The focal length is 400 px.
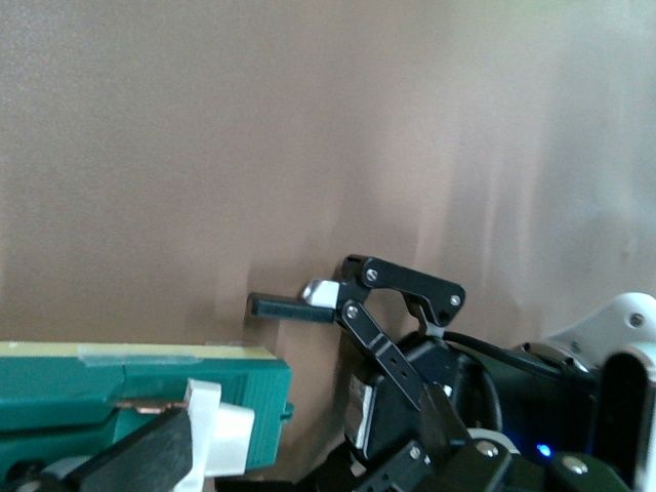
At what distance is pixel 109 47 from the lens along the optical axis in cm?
15.0

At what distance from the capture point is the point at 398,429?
19.6 centimetres

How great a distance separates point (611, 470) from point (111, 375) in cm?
14.8

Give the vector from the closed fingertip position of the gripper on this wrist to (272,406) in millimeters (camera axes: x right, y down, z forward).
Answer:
(-15, 10, 10)

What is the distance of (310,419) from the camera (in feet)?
0.73

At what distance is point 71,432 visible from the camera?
11.8cm

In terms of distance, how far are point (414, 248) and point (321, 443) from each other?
0.13 metres

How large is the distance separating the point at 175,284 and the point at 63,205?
0.172ft

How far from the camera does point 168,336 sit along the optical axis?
0.573 feet

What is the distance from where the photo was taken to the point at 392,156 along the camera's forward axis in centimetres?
23.4

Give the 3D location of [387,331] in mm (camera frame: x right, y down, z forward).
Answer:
(36, 52, 248)

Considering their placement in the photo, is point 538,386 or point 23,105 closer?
point 23,105

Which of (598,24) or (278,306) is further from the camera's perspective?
(598,24)

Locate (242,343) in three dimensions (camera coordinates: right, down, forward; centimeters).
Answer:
(-4.3, 4.7, 19.5)

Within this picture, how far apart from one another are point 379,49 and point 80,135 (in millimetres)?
158

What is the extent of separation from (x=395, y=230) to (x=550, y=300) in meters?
0.20

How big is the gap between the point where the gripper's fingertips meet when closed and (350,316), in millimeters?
41

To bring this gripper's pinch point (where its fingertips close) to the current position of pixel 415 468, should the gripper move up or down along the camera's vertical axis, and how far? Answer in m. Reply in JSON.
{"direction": "down", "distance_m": 0.050}

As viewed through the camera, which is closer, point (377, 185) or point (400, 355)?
point (400, 355)

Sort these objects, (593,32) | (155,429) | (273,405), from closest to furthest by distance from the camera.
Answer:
(155,429) → (273,405) → (593,32)

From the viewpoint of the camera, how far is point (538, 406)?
0.637ft

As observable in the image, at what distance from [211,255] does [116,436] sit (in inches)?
3.14

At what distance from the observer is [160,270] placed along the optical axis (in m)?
0.17

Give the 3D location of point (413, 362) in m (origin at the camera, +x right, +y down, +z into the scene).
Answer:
(0.042, 0.057, 0.198)

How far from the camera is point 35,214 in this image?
14.3 cm

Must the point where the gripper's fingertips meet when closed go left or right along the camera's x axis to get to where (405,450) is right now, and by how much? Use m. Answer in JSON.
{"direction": "right", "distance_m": 0.048}

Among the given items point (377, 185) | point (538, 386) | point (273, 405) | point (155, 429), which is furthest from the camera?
point (377, 185)
